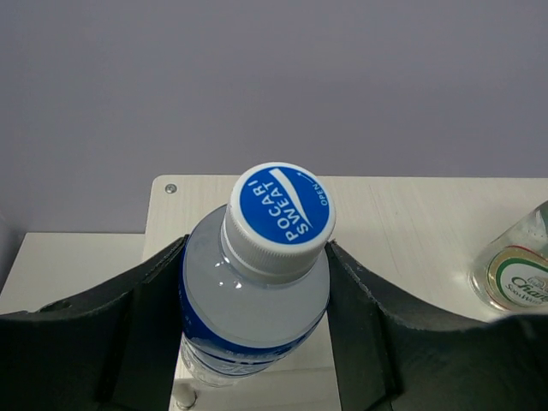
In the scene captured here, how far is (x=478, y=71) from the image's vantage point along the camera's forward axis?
43.7 centimetres

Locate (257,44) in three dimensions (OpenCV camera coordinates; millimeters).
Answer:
(-18, -191, 389)

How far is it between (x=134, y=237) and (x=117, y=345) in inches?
26.19

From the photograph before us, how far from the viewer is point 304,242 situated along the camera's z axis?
0.090m

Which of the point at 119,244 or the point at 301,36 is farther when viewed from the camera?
the point at 119,244

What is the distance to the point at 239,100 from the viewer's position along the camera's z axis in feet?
1.481

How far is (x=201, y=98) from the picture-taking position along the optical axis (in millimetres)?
444

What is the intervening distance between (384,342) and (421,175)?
600 millimetres

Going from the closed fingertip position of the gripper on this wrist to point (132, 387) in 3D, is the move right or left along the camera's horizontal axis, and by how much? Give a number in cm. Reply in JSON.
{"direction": "left", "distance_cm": 2.9}

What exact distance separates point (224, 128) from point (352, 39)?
20.7cm

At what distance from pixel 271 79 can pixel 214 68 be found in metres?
0.073

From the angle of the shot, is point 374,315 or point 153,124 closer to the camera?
point 374,315

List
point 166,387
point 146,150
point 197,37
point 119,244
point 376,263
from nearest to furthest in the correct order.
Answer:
point 166,387, point 376,263, point 197,37, point 146,150, point 119,244

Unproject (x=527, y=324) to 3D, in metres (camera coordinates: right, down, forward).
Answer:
(0.025, 0.012, 0.033)

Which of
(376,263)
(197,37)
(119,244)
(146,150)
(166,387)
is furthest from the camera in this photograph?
(119,244)

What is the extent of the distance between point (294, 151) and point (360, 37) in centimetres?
19.7

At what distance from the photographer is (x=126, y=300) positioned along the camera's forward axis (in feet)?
0.266

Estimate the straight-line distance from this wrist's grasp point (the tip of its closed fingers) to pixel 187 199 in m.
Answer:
0.209

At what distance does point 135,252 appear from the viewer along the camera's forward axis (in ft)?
2.205

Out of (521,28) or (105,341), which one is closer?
(105,341)

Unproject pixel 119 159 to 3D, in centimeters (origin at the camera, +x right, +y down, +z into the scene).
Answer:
(-24.2, -7.6, 52.6)

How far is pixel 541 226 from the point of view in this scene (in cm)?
25.0

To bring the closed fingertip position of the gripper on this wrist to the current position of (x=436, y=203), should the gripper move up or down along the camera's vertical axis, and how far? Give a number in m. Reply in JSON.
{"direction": "up", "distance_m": 0.023}

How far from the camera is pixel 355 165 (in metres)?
0.572

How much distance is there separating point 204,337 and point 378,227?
0.269 m

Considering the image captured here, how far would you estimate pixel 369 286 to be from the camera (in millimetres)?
93

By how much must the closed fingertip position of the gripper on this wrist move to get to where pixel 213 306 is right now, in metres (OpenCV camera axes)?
(-0.014, 0.015, -0.037)
